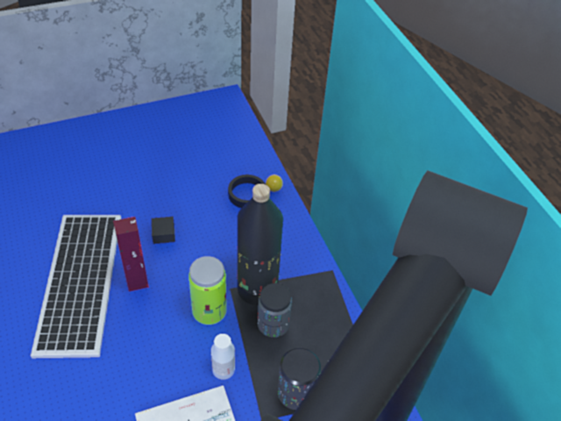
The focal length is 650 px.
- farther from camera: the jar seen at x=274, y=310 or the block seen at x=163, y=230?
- the block
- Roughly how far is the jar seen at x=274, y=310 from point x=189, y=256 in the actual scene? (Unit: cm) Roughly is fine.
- 29 centimetres
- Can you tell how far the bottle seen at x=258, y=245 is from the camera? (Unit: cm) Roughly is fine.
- 121 centimetres
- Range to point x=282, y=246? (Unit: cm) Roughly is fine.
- 148 centimetres
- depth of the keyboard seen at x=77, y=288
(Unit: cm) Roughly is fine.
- 136 centimetres
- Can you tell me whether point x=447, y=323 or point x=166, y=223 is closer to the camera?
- point x=447, y=323
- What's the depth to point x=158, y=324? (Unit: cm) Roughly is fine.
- 133 centimetres
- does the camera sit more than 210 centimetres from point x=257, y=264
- nope
